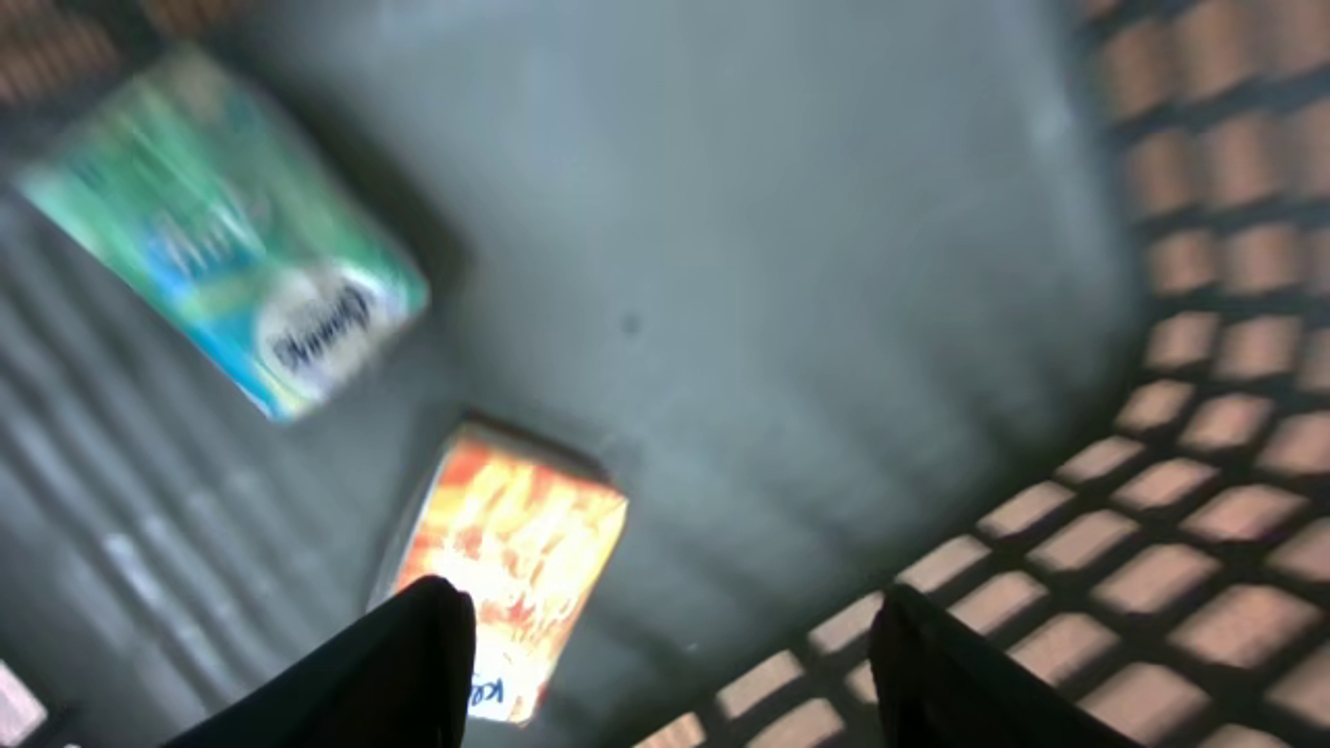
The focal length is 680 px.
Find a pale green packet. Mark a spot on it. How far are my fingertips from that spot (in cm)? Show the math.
Where the fingertips would meet: pixel (660, 614), depth ~ 9.5 cm
Pale green packet: pixel (188, 188), depth ~ 15.1 cm
Ahead = object depth - fingertip depth = 15.1 - 9.5 = 5.6 cm
Right of the fingertips ~ -10.7 cm
Down from the fingertips ~ -7.6 cm
Total distance = sqrt(ahead**2 + right**2 + down**2) = sqrt(5.6**2 + (-10.7)**2 + (-7.6)**2) = 14.3 cm
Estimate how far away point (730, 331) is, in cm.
21.9
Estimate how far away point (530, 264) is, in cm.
20.0
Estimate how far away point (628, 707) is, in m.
0.22
